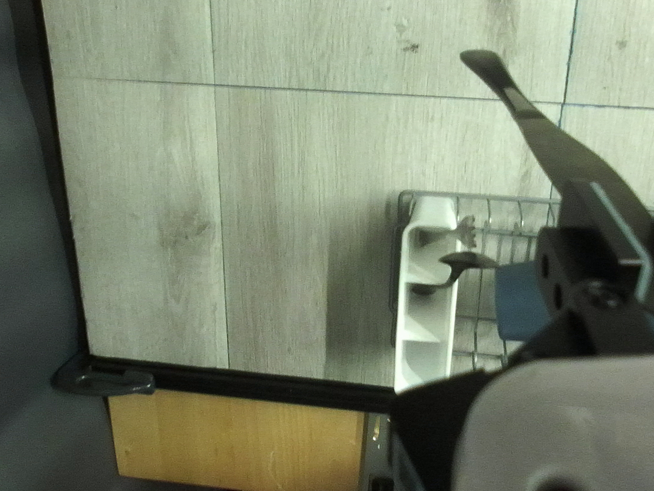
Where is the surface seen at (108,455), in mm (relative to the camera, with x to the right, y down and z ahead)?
(-248, 241, 725)

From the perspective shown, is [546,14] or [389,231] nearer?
[546,14]

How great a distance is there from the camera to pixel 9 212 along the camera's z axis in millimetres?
593

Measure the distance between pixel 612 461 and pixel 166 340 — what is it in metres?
0.643

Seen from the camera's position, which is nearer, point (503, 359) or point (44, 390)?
point (503, 359)

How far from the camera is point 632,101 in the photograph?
0.476 m

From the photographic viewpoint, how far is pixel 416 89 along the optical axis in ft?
1.692

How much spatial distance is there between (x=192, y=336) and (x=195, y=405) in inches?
3.52

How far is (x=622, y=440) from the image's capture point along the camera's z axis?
0.223 feet

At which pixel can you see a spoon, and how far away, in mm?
[468, 261], 488 mm

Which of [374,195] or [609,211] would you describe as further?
[374,195]

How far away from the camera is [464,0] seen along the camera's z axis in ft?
1.579

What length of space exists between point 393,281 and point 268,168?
16.1cm

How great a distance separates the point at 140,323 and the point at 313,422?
216mm

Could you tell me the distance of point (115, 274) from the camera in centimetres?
65.6

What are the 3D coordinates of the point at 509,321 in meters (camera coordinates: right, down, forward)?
(0.153, 0.063, 0.488)

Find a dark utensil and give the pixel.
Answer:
[529, 123]

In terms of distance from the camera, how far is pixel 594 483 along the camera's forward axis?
6.5cm

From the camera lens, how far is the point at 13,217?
0.596 m
